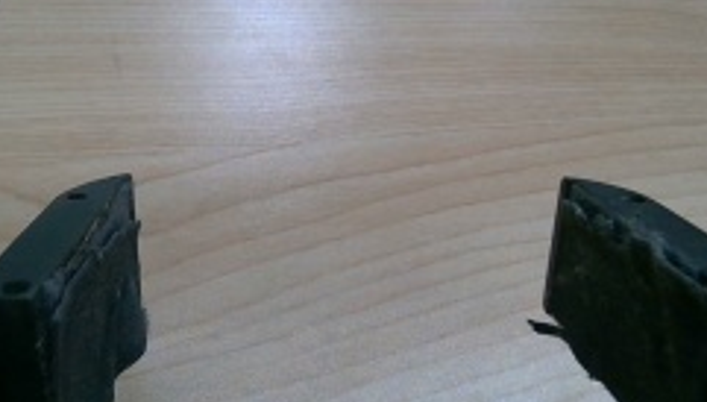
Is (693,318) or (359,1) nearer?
(693,318)

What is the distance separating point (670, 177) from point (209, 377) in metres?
0.140

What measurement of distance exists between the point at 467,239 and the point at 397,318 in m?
0.030

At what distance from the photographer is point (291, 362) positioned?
125 mm

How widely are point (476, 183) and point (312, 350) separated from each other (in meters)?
0.067

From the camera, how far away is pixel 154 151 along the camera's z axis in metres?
0.151

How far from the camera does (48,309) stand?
64 millimetres

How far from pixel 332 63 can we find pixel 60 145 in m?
0.081

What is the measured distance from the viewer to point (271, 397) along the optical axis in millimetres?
119

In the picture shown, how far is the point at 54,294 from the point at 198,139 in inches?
3.78

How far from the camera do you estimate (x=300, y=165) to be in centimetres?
15.9

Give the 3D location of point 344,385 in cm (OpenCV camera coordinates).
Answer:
(-0.2, 3.6, 12.4)

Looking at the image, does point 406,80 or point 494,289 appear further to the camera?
point 406,80

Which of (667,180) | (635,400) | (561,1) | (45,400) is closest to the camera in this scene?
(45,400)

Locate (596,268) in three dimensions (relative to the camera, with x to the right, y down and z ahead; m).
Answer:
(0.033, 0.009, 0.092)

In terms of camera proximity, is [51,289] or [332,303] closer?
[51,289]

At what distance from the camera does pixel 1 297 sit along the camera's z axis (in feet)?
0.200

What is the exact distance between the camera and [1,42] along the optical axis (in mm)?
163

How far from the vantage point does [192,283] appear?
0.429ft

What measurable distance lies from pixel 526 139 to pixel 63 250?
142mm

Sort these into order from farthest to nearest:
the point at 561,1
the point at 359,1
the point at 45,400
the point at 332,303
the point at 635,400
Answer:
the point at 561,1 → the point at 359,1 → the point at 332,303 → the point at 635,400 → the point at 45,400

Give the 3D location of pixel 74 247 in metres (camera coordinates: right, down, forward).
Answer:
(-0.033, 0.006, 0.072)

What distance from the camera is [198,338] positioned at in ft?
0.404
